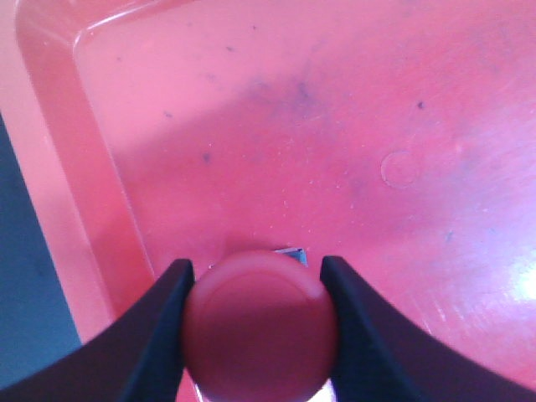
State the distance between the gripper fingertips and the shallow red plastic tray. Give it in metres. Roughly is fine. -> 0.09
